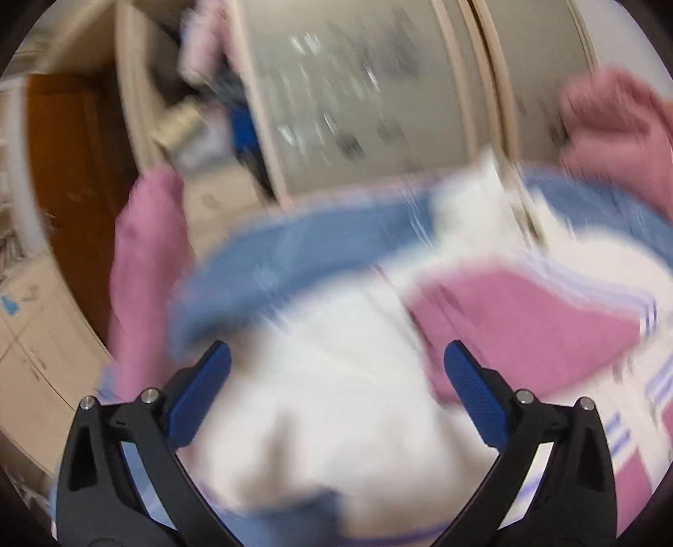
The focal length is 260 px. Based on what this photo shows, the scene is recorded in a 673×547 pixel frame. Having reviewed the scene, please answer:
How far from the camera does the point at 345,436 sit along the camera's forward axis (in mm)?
137

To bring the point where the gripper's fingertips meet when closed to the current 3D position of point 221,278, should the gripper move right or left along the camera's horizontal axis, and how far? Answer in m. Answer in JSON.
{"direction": "left", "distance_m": 0.239}

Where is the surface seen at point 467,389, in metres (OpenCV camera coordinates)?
(0.051, 0.048, 0.085)

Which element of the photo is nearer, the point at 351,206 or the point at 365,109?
the point at 351,206

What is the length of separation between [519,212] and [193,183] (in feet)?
3.889

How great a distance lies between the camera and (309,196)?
38.28 inches

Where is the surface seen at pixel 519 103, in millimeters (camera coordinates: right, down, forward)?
(786, -711, 736)

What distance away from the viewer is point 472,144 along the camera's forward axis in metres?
0.847

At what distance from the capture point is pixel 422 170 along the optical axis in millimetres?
920

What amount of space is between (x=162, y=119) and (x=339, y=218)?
1094 mm

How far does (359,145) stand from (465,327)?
85.5cm

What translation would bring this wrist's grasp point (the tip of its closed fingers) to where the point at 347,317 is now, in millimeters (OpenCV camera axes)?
(9, 12, 110)

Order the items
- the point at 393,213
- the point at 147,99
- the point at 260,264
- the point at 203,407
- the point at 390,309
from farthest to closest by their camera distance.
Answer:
the point at 147,99, the point at 393,213, the point at 260,264, the point at 390,309, the point at 203,407

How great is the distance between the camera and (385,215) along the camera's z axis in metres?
0.581

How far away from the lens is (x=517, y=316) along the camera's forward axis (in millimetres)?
192

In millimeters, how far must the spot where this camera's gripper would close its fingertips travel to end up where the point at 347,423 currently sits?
69

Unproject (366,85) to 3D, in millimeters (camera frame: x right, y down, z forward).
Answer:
(104, -661, 765)

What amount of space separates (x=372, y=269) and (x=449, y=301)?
131mm

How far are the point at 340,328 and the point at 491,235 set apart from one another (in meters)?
0.245

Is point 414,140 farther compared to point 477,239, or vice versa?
point 414,140

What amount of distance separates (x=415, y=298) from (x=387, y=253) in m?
0.158

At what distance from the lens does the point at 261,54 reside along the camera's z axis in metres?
0.688

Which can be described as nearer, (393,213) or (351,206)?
(393,213)

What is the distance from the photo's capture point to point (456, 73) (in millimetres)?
707

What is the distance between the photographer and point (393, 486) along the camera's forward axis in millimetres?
105

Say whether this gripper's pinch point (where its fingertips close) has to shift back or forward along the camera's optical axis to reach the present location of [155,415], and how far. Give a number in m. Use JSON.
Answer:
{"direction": "back", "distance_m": 0.076}

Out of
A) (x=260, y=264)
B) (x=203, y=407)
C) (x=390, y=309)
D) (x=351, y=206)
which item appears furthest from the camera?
(x=351, y=206)
